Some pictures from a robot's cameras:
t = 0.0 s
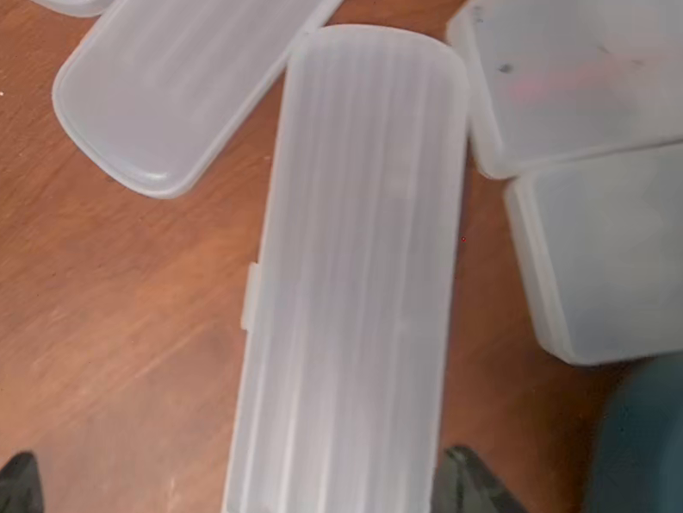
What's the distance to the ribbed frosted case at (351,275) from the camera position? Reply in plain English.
Around 24.5 centimeters.
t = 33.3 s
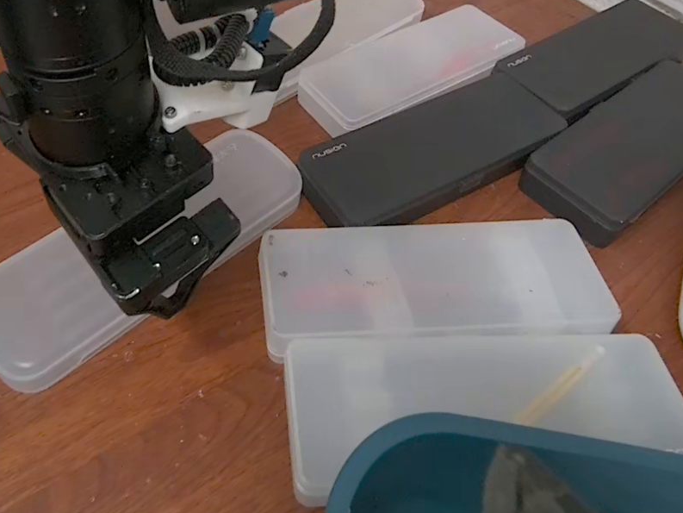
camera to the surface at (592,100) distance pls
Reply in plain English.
The depth is 46.9 centimeters.
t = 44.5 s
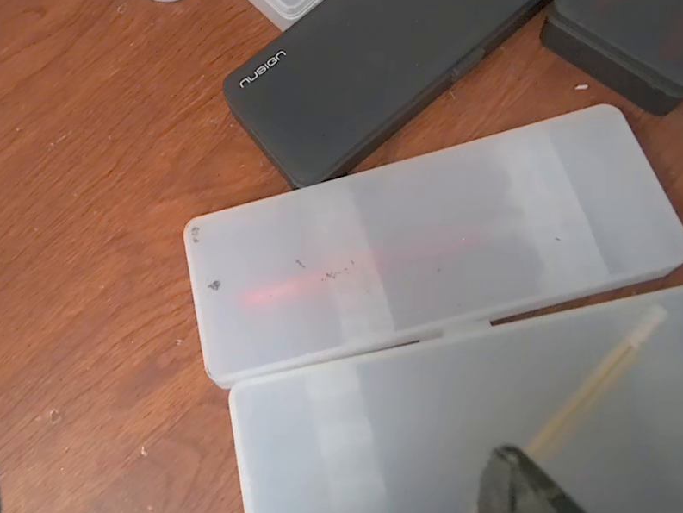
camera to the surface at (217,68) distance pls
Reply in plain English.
Depth: 30.4 centimeters.
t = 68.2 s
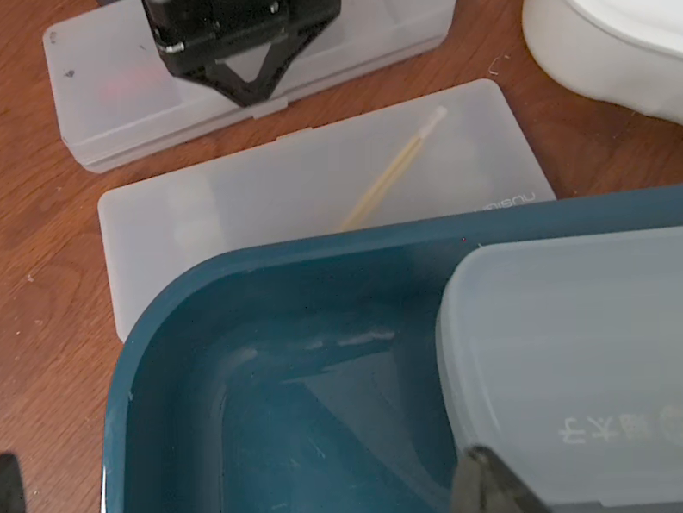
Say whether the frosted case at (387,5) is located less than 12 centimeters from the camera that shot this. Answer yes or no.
No.
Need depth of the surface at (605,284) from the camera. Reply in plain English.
Roughly 20.9 centimeters.
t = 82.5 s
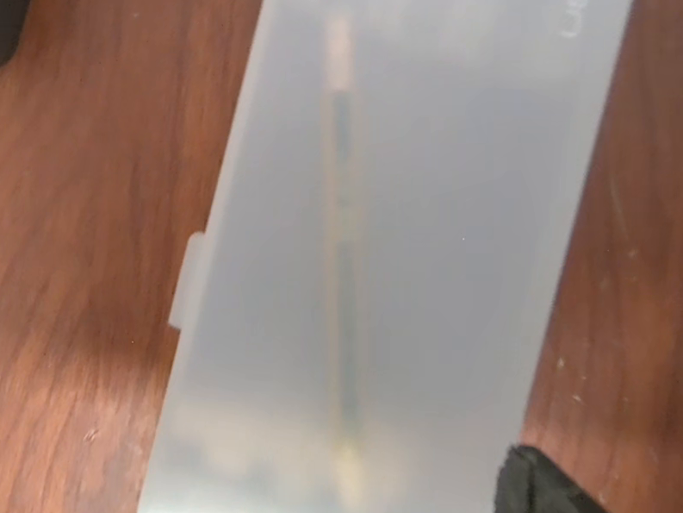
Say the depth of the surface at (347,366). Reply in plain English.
12.4 centimeters or so.
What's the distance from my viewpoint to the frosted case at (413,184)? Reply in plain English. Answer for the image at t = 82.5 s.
12.2 centimeters, roughly.
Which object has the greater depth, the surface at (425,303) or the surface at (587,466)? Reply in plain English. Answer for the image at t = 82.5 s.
Looks like the surface at (587,466).
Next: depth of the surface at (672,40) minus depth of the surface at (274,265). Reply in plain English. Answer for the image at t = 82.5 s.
2.4 centimeters more distance.
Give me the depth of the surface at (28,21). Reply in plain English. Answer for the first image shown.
That's 24.3 centimeters.
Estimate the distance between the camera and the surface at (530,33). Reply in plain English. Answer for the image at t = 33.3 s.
Somewhere near 55.7 centimeters.
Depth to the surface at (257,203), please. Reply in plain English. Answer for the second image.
Depth: 37.9 centimeters.
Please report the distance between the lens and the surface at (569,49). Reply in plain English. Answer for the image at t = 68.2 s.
About 27.2 centimeters.
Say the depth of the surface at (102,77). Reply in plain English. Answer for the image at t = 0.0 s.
The camera is 23.5 centimeters from the surface at (102,77).
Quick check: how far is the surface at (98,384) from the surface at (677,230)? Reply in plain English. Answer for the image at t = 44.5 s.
25.1 centimeters or so.
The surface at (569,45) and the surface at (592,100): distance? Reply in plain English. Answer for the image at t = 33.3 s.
Looks like 6.4 centimeters.
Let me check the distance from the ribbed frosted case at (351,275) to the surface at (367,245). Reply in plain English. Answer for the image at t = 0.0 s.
Just about 1.3 centimeters.
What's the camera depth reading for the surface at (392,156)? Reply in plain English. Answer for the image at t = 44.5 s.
Somewhere near 28.6 centimeters.
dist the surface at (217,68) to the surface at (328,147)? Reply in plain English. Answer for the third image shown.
approx 8.7 centimeters
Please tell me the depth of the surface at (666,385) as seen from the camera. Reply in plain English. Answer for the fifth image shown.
It's 15.4 centimeters away.
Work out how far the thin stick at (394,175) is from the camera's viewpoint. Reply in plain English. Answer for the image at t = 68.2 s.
Somewhere near 27.7 centimeters.
